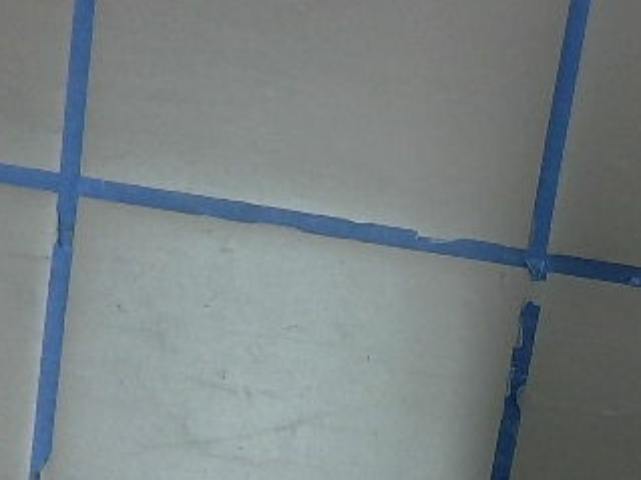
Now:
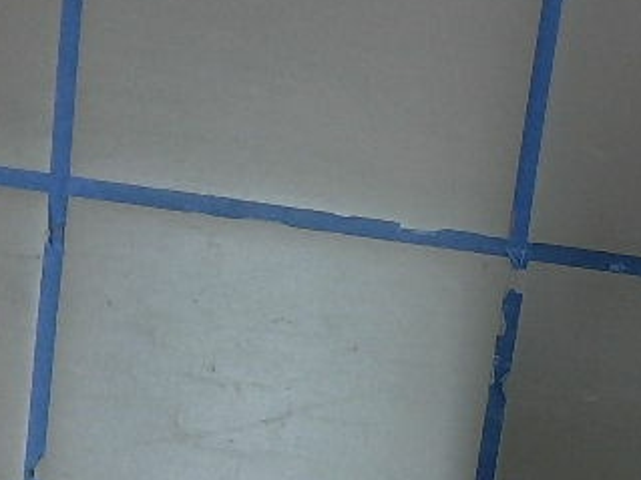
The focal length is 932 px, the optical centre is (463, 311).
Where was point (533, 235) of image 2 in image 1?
[553, 247]
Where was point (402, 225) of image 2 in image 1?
[419, 234]
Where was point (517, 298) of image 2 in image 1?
[535, 310]
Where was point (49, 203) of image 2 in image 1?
[58, 204]
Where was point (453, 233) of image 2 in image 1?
[470, 243]
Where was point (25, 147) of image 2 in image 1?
[34, 146]
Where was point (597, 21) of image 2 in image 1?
[625, 28]
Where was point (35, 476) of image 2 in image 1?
out of view
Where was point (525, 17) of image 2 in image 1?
[550, 22]
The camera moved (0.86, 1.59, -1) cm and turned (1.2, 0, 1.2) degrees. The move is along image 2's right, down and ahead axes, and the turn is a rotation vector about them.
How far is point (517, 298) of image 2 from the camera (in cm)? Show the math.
Match in image 1: (535, 310)
Lens distortion: small
Corrected for the turn = (535, 310) rotated by (-1.2, 0, -1.2) degrees = (535, 328)
Shift in y = 328 − 298 = 30 px
Pixels from centre = 328 − 311 = 17 px
Depth = (focal length × move down − pixels from centre × move ahead) ÷ shift = (932 × 1.59 − 17 × (-1)) ÷ 30 = (1481.88 − (-17)) ÷ 30 = 1498.88 ÷ 30 = 50.0 cm
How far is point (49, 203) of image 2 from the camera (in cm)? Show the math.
Match in image 1: (58, 204)
Lens distortion: small
Corrected for the turn = (58, 204) rotated by (-1.2, 0, -1.2) degrees = (57, 232)
Shift in y = 232 − 203 = 29 px
Pixels from centre = 232 − 311 = -79 px
Depth = (focal length × move down − pixels from centre × move ahead) ÷ shift = (932 × 1.59 − (-79) × (-1)) ÷ 29 = (1481.88 − 79) ÷ 29 = 1402.88 ÷ 29 = 48.4 cm
